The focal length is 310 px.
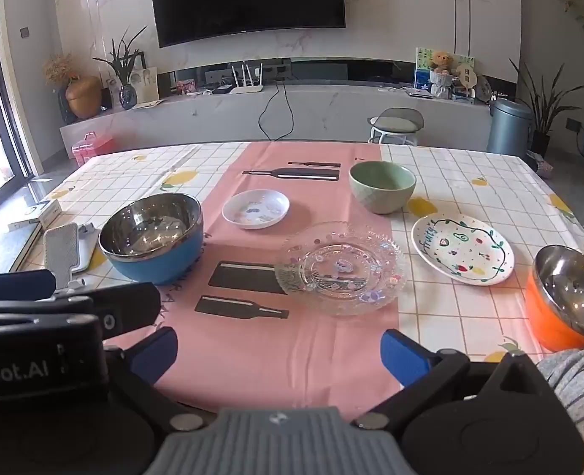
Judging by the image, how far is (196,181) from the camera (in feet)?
1.828

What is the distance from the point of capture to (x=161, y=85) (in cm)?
195.8

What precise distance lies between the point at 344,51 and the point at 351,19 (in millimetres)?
221

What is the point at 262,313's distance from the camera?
1.017ft

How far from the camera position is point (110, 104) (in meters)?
2.058

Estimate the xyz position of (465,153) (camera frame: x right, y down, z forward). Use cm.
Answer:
(40.2, -19.9, 63.8)

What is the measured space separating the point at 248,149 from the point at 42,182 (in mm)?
2206

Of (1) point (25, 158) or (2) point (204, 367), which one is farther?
(1) point (25, 158)

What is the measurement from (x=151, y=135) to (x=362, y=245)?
1996 mm

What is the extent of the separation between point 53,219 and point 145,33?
6.308 feet

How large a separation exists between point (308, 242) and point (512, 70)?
2113mm

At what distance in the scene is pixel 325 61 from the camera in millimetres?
1759

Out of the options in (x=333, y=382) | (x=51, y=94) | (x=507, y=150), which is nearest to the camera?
(x=333, y=382)

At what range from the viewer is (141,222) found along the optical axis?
36.7 centimetres

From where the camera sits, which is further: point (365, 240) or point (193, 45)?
point (193, 45)

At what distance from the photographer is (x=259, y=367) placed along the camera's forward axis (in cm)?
26.1

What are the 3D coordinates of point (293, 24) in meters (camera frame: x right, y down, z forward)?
(0.023, -1.250, 1.553)

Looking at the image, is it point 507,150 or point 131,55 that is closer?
point 507,150

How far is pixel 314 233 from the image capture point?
1.277 ft

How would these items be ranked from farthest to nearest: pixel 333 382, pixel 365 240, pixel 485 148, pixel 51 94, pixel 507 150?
pixel 51 94
pixel 485 148
pixel 507 150
pixel 365 240
pixel 333 382

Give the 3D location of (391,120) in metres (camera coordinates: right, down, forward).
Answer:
(0.478, -0.562, 1.394)

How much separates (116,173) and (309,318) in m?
0.584

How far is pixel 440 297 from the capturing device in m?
0.312
